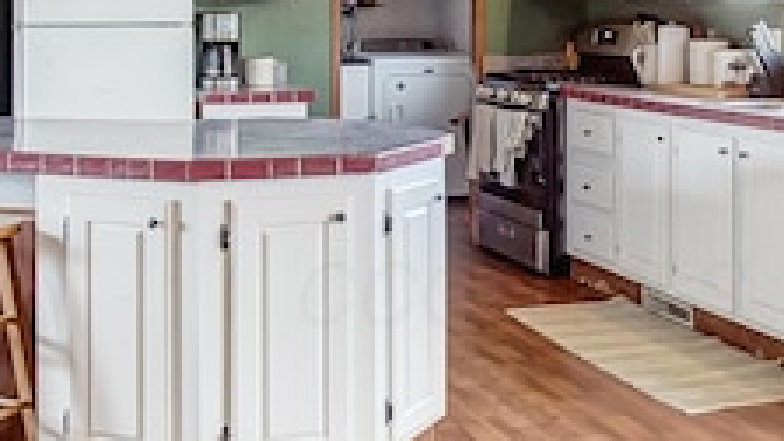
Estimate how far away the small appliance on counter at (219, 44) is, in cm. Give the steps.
Opposite edges: (218, 8), (220, 90)
True size: about 33.0 cm
Size in pixels = sqrt((220 - 218)^2 + (90 - 8)^2) = 82 px
Focal length: about 1490 px
Distance from the camera = focal length * true size / size in pixels = 1490 * 33.0 / 82 = 599.6 cm
